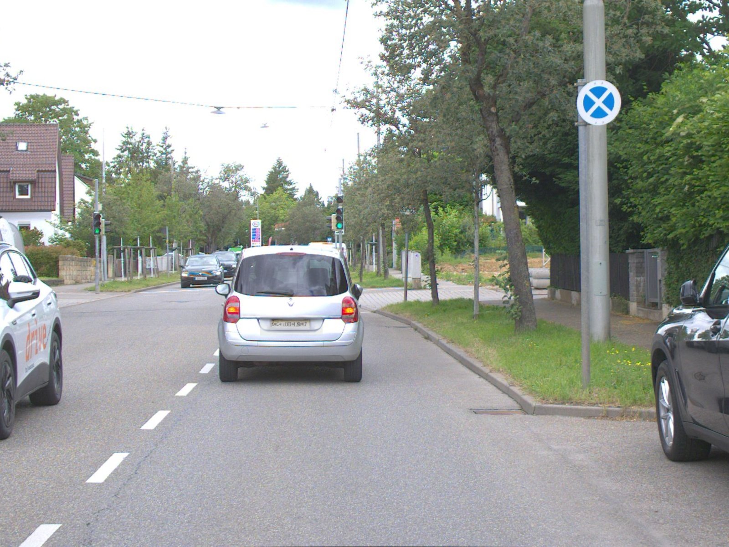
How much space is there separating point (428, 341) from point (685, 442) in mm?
15913

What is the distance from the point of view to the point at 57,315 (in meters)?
14.7

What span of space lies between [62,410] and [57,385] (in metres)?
0.86

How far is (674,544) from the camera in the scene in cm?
832

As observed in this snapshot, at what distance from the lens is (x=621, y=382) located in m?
15.4

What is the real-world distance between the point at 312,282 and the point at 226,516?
804 cm

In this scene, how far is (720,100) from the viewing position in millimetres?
22003

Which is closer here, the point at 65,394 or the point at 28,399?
the point at 28,399

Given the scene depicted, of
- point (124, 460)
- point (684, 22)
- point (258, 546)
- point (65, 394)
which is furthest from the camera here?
point (684, 22)

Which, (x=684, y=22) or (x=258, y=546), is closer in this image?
(x=258, y=546)

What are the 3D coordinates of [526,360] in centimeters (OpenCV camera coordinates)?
(197, 104, 1892)

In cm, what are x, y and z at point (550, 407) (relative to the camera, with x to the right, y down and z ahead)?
(172, 124, 1447)

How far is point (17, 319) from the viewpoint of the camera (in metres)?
13.1

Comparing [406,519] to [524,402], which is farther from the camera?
[524,402]

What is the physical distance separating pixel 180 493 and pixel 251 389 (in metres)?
7.43

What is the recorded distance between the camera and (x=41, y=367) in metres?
13.7

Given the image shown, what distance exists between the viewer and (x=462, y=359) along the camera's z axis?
22120 mm

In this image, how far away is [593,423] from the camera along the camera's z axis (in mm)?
13952

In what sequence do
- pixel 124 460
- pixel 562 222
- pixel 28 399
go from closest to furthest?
1. pixel 124 460
2. pixel 28 399
3. pixel 562 222

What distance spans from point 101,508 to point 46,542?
115 centimetres

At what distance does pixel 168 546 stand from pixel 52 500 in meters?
1.74

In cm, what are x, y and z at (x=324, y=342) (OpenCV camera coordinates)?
(-43, 75, 1696)

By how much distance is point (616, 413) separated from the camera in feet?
45.4
